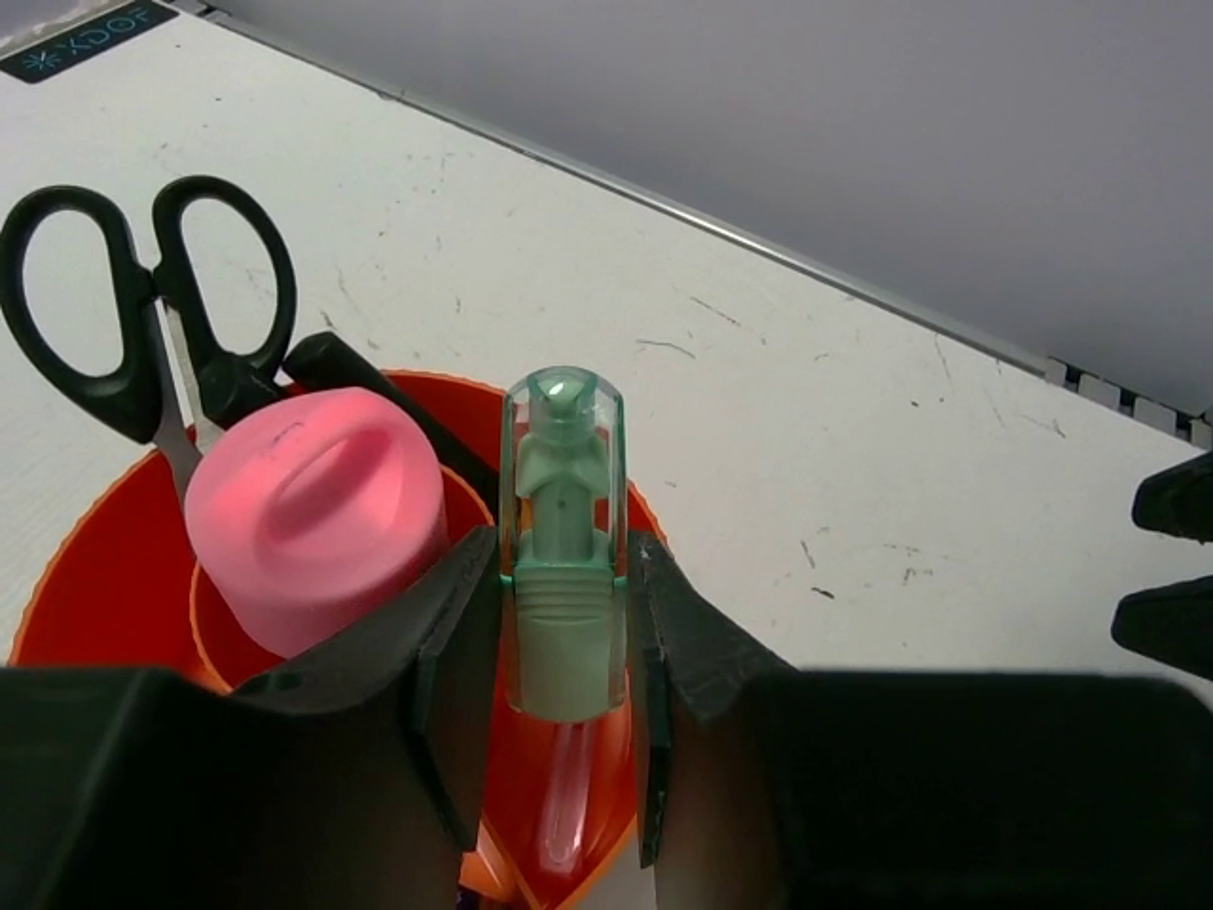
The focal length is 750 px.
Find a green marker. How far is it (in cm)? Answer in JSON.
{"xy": [561, 421], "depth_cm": 12.2}
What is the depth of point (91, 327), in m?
0.328
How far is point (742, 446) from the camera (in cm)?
32.9
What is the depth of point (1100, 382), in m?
0.406
